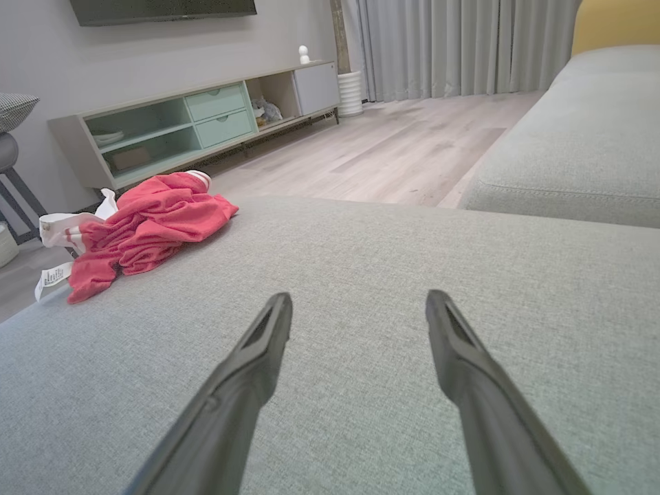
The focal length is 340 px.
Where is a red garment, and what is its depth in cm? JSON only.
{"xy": [168, 215], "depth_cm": 38.2}
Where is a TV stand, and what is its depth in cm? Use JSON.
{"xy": [186, 124], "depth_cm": 193.2}
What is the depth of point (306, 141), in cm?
258.0
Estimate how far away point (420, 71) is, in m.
3.416
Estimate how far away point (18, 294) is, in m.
1.213
